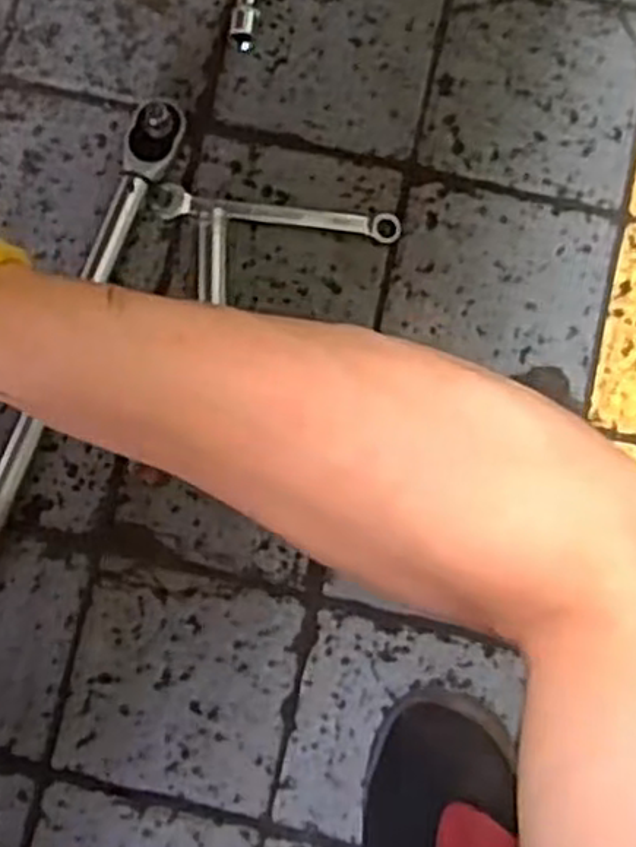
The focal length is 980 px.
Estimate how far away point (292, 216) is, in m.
0.686
